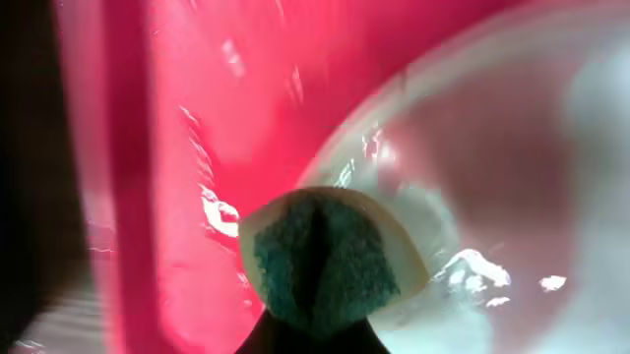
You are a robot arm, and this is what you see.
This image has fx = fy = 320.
the spot at pixel (x=16, y=29) distance to camera:
9.8 cm.
the spot at pixel (x=174, y=183)/the spot at pixel (x=101, y=312) closer to camera:
The spot at pixel (x=174, y=183).
the spot at pixel (x=299, y=17) z distance from camera:
9.6 cm.
the spot at pixel (x=56, y=178) camera range:
11.6 cm.
depth at the spot at pixel (x=220, y=158):
11.2 cm.
